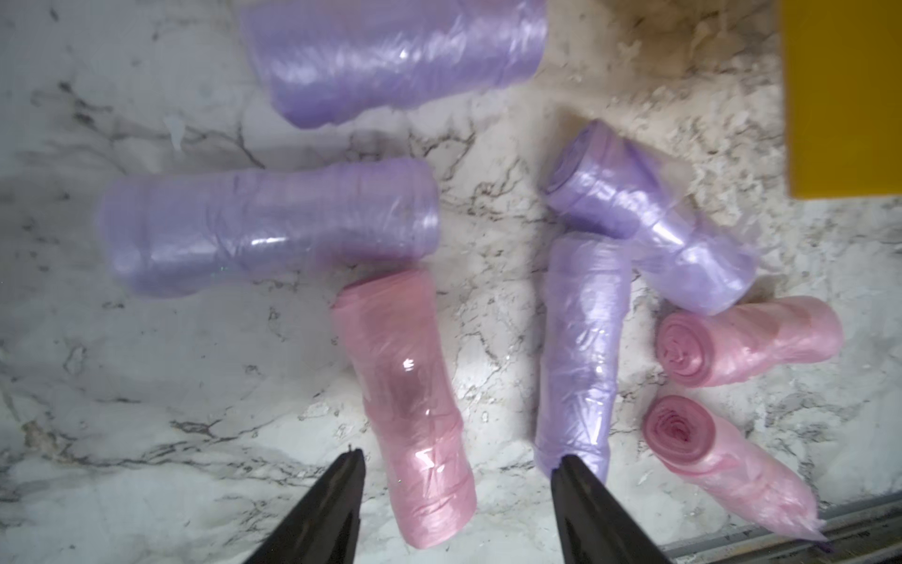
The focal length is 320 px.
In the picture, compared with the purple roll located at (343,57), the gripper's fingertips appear lower.
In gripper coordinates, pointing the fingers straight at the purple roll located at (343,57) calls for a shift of 4 centimetres to the left and 10 centimetres up.
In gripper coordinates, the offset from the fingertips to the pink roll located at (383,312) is 3 centimetres to the left, 3 centimetres up and 4 centimetres forward.
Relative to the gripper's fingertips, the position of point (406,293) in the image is higher.
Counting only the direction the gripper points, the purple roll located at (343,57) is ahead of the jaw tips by 6 centimetres.
